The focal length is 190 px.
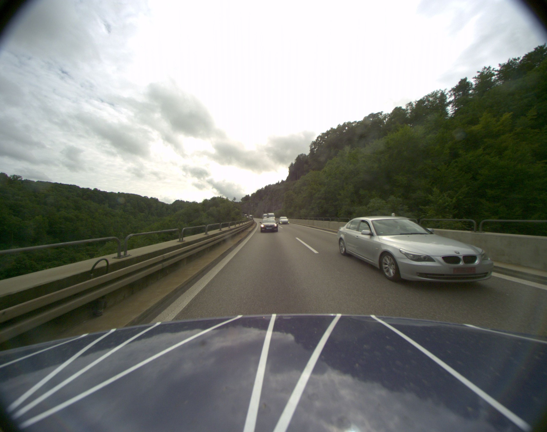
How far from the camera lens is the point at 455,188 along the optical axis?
21.4m

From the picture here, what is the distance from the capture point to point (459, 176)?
21.9m

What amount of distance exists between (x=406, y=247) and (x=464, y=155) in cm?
3080

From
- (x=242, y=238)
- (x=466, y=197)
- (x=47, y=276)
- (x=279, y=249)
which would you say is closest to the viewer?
(x=279, y=249)

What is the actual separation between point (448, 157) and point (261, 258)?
28495 millimetres

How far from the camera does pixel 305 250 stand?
30.1 feet

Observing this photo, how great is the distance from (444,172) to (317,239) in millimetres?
17615

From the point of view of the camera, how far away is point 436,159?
24686mm

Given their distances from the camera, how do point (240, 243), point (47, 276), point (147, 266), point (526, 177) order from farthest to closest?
point (47, 276), point (526, 177), point (240, 243), point (147, 266)

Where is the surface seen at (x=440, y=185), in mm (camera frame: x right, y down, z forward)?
(18107, -3499, 20940)

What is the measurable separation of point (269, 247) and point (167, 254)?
6106 mm

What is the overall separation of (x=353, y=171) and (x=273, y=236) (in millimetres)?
22402

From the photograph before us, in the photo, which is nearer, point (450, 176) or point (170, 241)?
point (450, 176)

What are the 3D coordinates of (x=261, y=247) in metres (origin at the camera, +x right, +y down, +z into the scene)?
(-0.72, 1.61, 10.65)

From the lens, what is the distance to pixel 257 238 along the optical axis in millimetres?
14846

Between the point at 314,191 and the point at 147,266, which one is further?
the point at 314,191

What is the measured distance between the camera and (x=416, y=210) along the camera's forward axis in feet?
75.0

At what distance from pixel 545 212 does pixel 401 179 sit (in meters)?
11.2

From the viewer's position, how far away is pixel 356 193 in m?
29.8

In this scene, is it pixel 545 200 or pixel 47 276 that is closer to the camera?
pixel 545 200

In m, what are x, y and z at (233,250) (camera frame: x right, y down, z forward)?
(-2.16, 1.67, 10.05)

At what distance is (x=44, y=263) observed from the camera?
7.72 feet

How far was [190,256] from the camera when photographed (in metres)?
5.92
